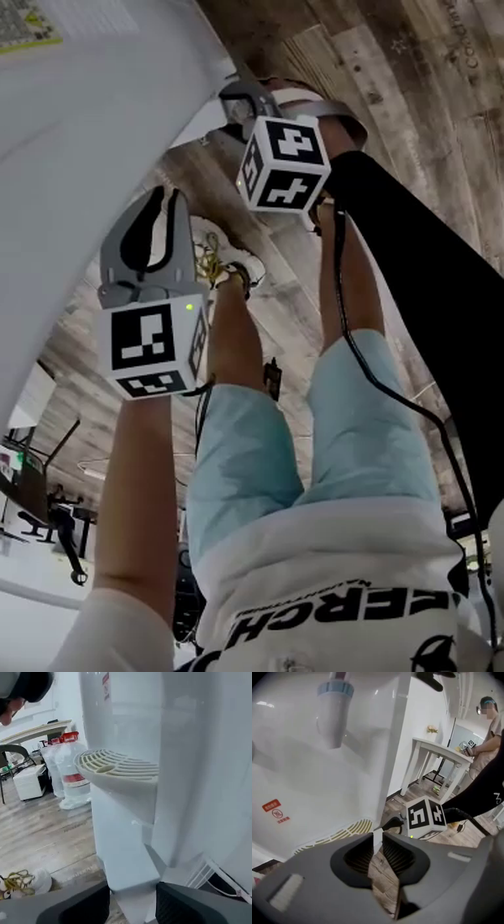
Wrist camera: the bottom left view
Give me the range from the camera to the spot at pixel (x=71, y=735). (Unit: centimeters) 77.2
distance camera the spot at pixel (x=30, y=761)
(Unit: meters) 1.397
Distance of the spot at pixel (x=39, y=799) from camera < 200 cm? Yes
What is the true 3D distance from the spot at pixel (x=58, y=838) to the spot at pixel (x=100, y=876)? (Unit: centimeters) 37.0
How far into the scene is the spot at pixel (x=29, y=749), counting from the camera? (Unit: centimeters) 299.9
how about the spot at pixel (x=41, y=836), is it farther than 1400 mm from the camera No
